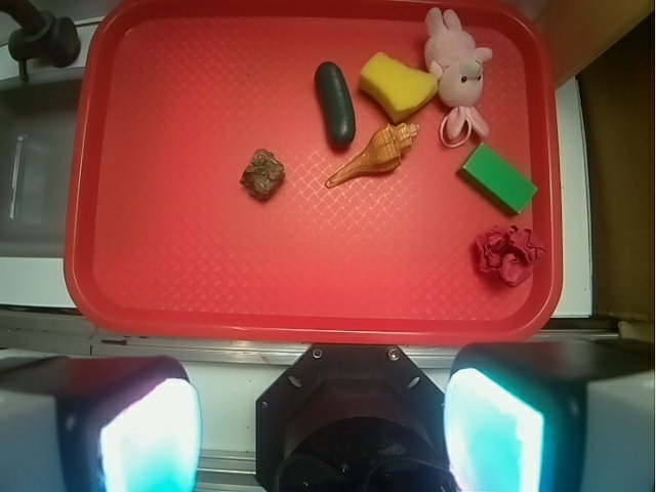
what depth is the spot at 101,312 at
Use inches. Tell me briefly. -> Roughly 11 inches from the viewpoint.
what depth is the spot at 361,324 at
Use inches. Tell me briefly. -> Roughly 11 inches from the viewpoint.
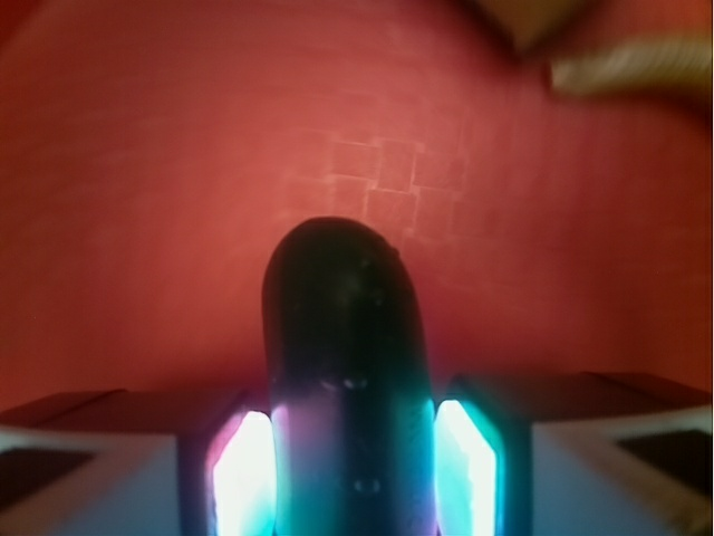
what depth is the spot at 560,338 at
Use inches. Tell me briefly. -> Roughly 3 inches from the viewpoint.
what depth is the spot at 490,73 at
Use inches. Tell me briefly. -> Roughly 3 inches from the viewpoint.
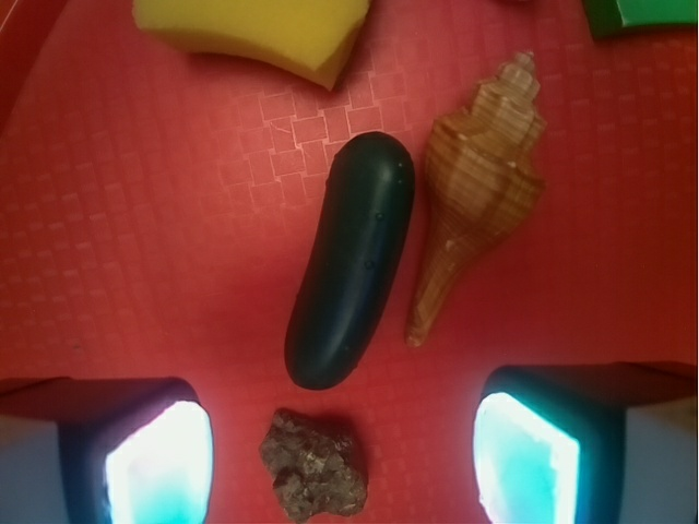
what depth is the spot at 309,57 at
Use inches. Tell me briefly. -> Roughly 3 inches from the viewpoint.
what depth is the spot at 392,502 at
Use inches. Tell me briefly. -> Roughly 5 inches from the viewpoint.
